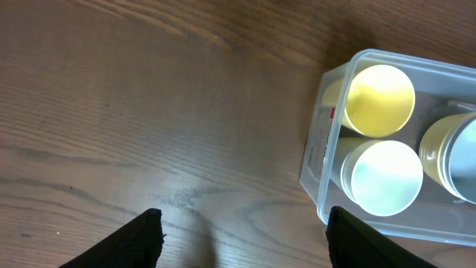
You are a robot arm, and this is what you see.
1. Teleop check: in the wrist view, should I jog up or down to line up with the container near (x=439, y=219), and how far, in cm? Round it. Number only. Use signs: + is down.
21
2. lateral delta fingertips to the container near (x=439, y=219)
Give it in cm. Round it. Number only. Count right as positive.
31
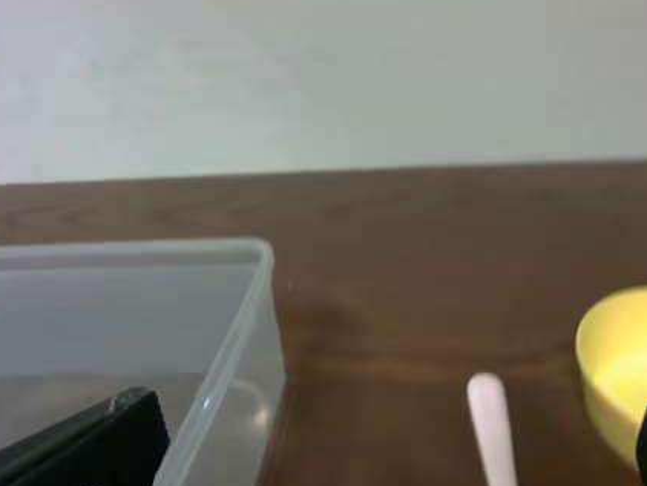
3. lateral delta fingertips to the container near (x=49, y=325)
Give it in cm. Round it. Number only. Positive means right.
-24
